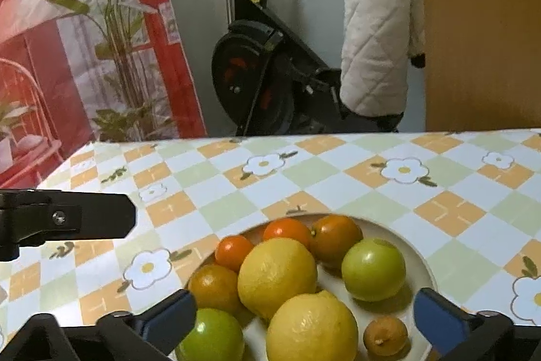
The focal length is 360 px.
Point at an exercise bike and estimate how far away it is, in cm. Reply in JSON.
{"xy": [272, 83], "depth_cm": 126.0}
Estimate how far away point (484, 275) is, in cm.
26.6
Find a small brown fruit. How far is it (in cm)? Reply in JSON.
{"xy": [384, 338], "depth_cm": 21.1}
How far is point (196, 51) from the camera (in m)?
1.472
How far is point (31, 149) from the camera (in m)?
0.811
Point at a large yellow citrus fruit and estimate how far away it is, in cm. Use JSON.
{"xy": [312, 338], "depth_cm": 19.2}
